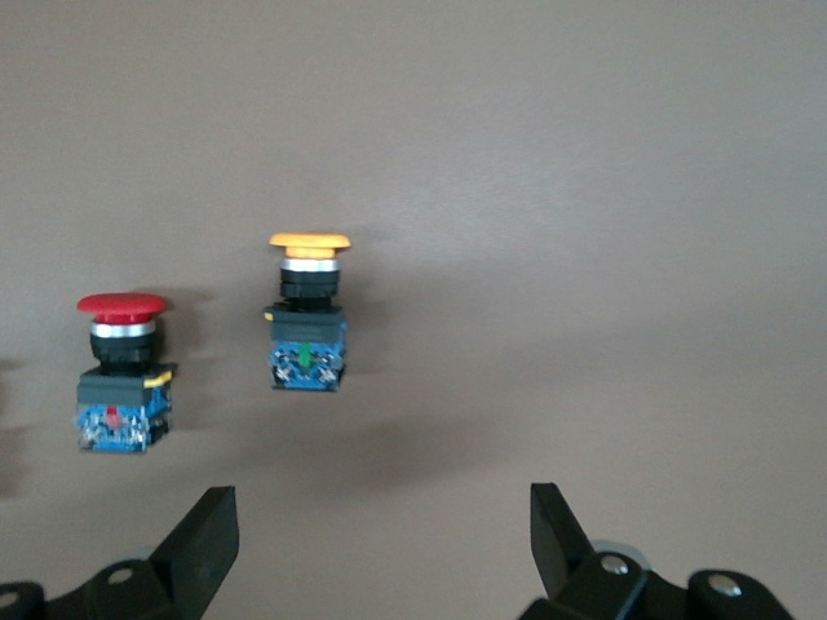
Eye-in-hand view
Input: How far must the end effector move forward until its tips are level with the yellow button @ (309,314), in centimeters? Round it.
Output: 9 centimeters
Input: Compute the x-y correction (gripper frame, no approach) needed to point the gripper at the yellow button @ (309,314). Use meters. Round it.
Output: left by 0.04 meters, then up by 0.05 meters
